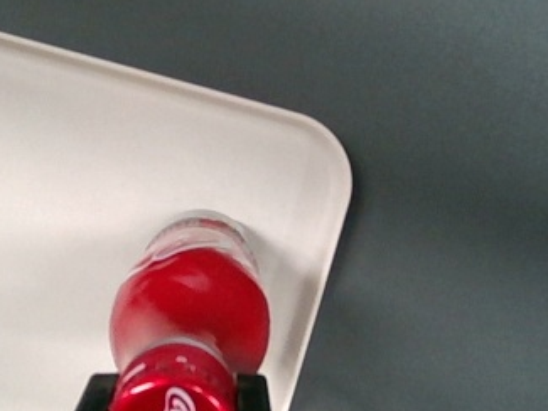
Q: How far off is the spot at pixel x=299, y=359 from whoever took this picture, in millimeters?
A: 323
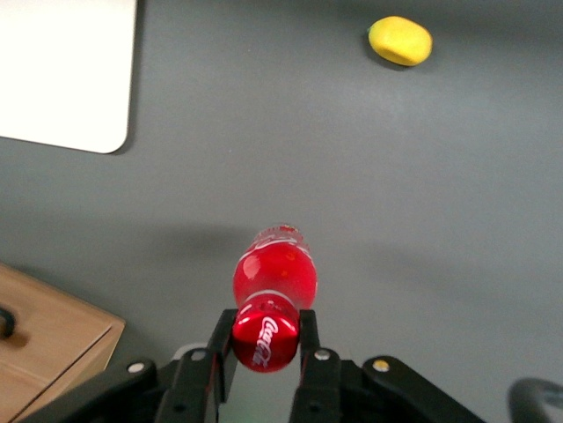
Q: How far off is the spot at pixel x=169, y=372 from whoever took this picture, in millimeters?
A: 104
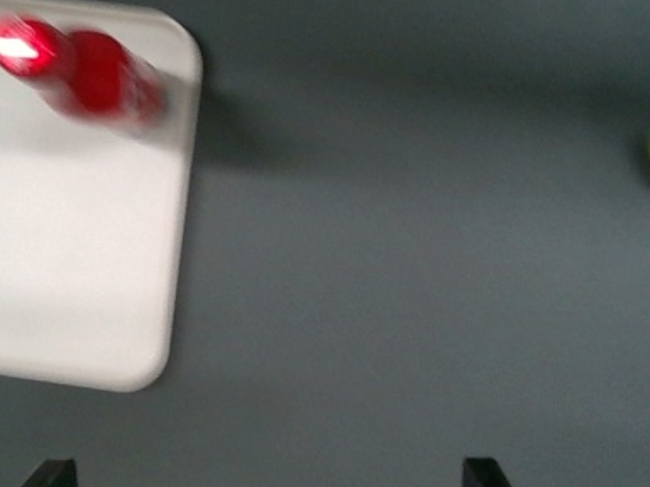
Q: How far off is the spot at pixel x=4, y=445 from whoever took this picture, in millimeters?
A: 478
